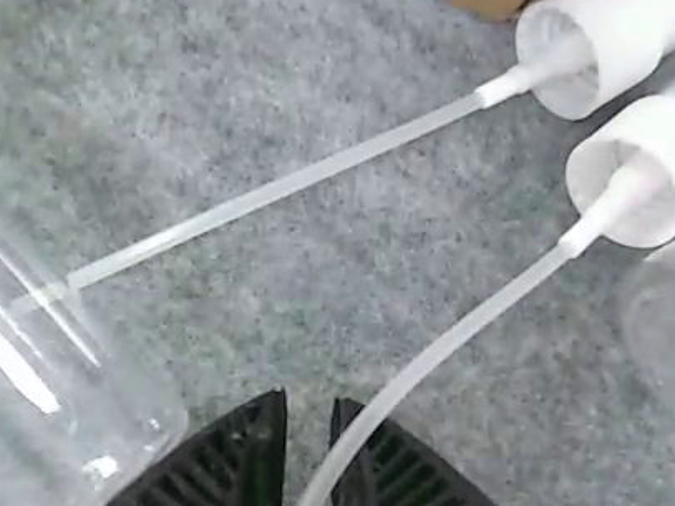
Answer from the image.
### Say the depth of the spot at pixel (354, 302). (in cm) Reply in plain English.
The estimated depth of the spot at pixel (354, 302) from the camera is 14.2 cm.

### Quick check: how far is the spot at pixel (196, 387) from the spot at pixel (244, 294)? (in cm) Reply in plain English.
The estimated distance from the spot at pixel (244, 294) to the spot at pixel (196, 387) is 1.9 cm.

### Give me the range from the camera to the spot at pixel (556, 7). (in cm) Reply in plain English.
Along the camera's viewing axis, the spot at pixel (556, 7) is 14.0 cm out.

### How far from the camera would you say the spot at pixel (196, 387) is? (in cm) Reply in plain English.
The z-distance from the camera to the spot at pixel (196, 387) is 13.6 cm.

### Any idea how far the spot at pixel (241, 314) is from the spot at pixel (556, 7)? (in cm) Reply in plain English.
Straight-line distance, the spot at pixel (241, 314) to the spot at pixel (556, 7): 8.0 cm.

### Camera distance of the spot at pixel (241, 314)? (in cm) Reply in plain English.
The spot at pixel (241, 314) sits 13.9 cm from the camera.

